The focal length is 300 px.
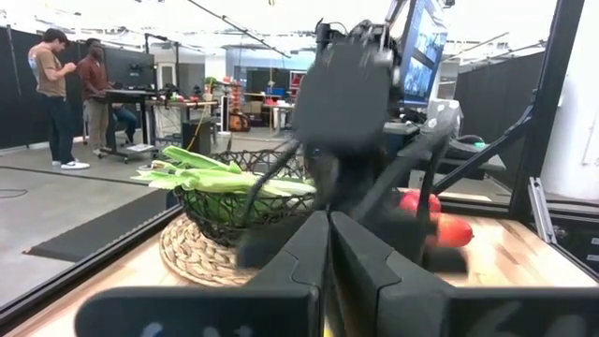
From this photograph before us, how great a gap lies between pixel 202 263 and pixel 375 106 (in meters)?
0.349

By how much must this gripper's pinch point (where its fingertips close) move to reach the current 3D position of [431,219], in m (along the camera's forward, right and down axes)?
(0.076, 0.070, 0.010)

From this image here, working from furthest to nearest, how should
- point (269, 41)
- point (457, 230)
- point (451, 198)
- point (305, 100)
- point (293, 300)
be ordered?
point (269, 41) > point (451, 198) > point (457, 230) > point (305, 100) > point (293, 300)

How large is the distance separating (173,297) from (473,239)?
0.632 metres

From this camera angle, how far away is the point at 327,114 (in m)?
0.176

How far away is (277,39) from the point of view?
4.772m

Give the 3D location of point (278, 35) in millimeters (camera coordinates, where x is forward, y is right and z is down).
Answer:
(4759, -373, -2148)

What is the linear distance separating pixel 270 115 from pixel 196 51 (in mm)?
1561

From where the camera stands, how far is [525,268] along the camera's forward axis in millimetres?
473

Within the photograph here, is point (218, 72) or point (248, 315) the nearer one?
point (248, 315)

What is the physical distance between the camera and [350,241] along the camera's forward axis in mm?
79

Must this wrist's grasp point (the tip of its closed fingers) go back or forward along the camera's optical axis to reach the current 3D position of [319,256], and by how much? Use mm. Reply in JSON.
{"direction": "back", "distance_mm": 39}

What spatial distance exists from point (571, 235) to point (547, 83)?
1.068 ft

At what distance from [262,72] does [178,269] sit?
4808 mm

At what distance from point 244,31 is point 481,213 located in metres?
4.895

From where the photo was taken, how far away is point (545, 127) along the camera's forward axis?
61.7 cm

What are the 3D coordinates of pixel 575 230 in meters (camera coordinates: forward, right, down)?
(0.637, 0.580, 0.126)

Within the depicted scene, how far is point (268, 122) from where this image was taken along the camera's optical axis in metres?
5.036

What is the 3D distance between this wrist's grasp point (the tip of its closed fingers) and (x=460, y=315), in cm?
7.5

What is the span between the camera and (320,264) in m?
0.067

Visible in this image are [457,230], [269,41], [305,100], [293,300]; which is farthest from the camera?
[269,41]

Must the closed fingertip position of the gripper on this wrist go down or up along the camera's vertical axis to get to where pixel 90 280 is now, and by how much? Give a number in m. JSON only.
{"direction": "down", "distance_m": 0.120}

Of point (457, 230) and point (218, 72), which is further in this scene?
point (218, 72)

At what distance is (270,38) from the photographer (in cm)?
478.4

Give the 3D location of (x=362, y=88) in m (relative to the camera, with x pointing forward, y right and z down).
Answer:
(0.174, 0.035, -0.048)

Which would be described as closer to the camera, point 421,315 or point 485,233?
point 421,315

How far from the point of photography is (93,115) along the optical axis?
146.90 inches
